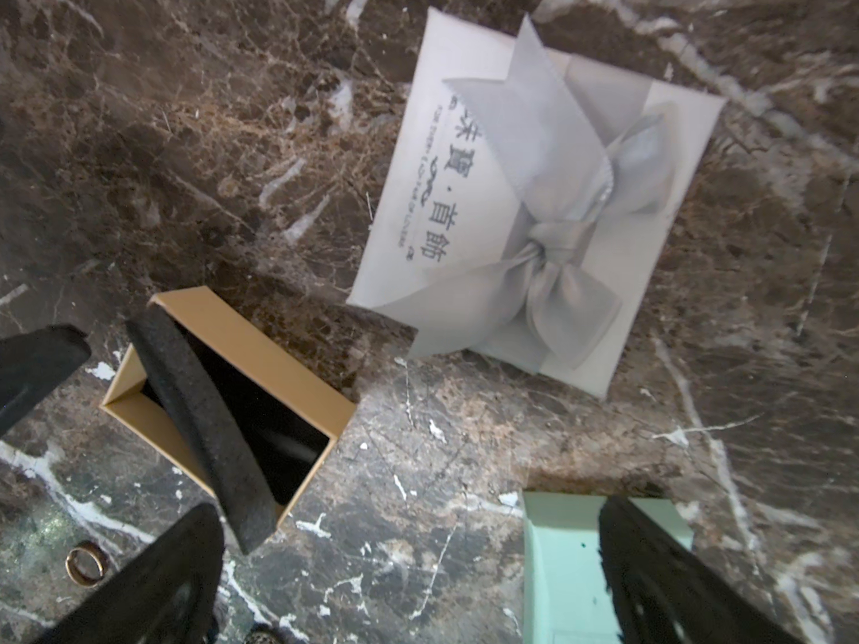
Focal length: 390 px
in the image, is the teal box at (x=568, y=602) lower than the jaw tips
yes
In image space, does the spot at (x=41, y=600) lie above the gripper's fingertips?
no
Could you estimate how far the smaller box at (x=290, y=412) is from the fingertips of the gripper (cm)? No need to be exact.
about 6 cm
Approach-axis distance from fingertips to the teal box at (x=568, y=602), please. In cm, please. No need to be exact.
about 1 cm
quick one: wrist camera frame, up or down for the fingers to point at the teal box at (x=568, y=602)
down
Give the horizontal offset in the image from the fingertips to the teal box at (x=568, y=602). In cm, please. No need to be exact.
5 cm to the right
